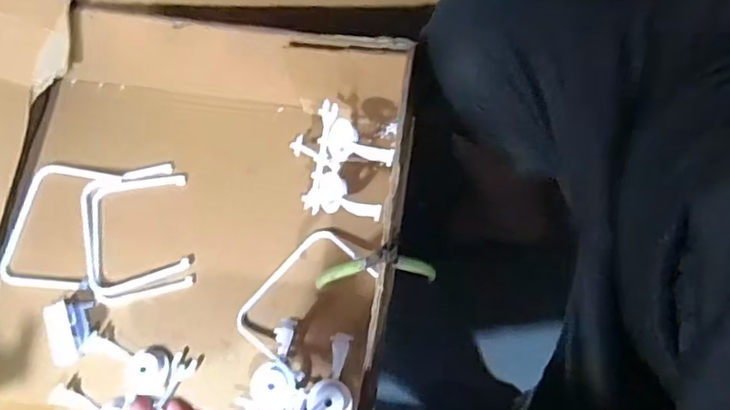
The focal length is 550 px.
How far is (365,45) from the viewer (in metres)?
0.531

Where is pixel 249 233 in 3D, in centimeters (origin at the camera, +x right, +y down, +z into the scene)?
(-12.6, 3.1, 60.2)

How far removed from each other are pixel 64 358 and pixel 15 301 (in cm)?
9.0

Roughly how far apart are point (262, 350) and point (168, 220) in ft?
0.591

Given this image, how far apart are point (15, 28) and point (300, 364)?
433mm

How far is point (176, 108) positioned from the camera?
644mm

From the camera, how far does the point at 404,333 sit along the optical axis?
0.842 m

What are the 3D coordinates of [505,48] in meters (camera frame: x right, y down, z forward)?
(0.121, -0.135, 0.475)

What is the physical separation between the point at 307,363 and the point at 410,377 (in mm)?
318

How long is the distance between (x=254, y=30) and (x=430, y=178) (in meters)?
0.401

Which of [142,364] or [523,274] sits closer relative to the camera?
[142,364]

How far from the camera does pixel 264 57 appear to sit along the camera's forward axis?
557mm

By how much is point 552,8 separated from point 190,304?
1.459ft

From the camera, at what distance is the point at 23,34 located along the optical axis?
54.5 cm

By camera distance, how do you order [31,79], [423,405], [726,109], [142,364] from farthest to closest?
[423,405]
[31,79]
[142,364]
[726,109]

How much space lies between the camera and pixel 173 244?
0.591 meters

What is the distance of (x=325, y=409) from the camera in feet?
1.673

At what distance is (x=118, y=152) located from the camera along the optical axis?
0.624 metres

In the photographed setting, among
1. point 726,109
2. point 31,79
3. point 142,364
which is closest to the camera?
point 726,109

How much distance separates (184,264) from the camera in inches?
22.86

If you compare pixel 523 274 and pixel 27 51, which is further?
pixel 523 274

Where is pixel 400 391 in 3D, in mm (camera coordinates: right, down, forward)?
(53, 276, 815)

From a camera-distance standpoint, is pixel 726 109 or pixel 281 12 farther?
pixel 281 12
